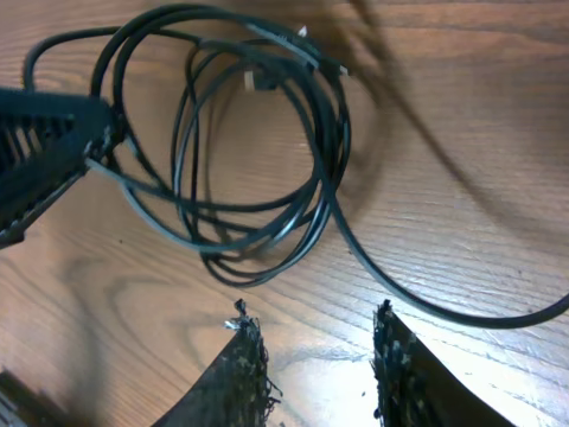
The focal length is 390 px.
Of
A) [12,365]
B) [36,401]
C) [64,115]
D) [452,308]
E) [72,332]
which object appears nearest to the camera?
[64,115]

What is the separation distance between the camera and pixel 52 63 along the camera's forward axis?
47.5 cm

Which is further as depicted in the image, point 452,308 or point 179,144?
point 179,144

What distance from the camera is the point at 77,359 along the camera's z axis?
439 mm

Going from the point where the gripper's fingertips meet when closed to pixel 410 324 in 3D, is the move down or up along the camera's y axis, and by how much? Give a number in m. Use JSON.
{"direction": "down", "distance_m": 0.031}

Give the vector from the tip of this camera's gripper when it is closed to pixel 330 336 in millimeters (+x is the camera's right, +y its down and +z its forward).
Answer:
(25, 47, 159)

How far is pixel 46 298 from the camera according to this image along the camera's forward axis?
18.86 inches

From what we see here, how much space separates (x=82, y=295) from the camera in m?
0.433

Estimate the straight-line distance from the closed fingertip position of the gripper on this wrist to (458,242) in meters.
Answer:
0.144

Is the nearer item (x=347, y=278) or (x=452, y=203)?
(x=452, y=203)

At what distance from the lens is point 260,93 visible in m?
0.288

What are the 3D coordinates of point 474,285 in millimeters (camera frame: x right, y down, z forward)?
(103, 39, 201)

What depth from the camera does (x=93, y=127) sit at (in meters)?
0.161

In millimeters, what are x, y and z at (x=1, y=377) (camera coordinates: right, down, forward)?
(-379, 221, 539)

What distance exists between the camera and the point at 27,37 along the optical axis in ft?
1.683

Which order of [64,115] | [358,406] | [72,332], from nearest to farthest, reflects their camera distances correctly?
1. [64,115]
2. [358,406]
3. [72,332]

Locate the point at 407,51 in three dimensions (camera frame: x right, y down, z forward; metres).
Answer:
(0.073, -0.096, 0.223)

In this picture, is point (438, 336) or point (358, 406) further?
point (358, 406)

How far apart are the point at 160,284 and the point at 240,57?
0.208m

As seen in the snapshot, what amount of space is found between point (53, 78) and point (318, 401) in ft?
1.530

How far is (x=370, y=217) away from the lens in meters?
0.236

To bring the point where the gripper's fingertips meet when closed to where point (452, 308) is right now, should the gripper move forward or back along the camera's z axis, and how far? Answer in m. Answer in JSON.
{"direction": "forward", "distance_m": 0.113}

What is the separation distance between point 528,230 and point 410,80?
0.106 meters

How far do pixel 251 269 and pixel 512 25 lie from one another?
22.4 cm

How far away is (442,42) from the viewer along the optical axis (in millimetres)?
211

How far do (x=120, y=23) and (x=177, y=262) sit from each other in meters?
0.251

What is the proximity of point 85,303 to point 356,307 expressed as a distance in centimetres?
32.2
